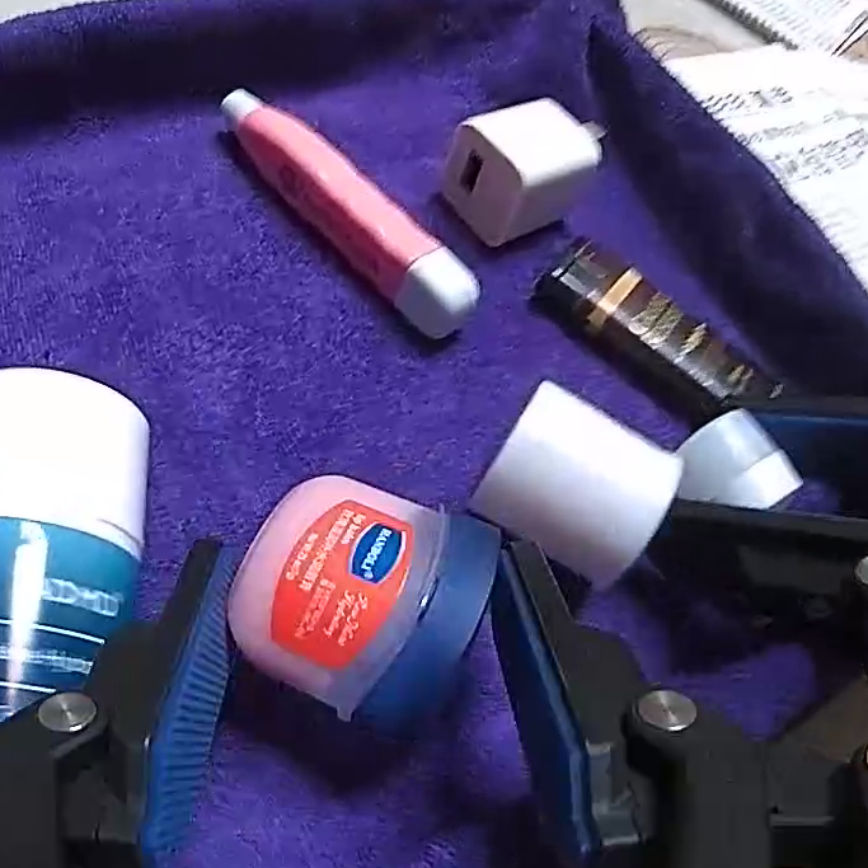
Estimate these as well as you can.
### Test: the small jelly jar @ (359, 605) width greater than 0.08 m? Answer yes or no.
No

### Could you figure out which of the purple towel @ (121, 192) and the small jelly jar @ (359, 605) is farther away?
The purple towel is the farther one.

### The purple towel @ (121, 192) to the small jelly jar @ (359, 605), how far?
It comes to 0.128 m.

